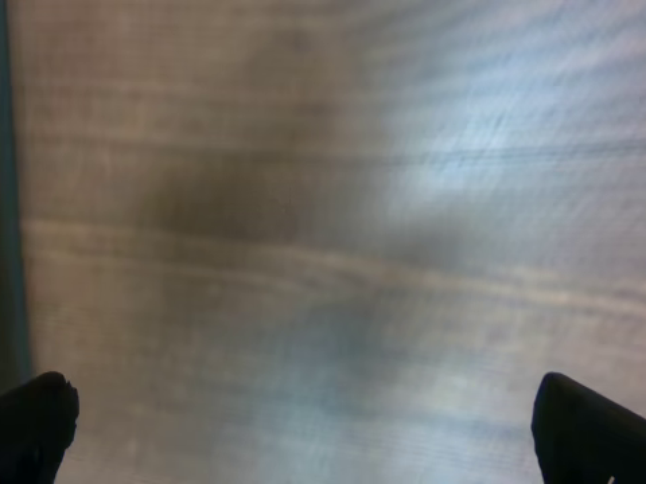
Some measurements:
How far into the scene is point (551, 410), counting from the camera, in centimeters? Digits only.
8
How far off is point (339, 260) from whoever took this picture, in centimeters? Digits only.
19
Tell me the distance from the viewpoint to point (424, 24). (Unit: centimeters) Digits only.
17
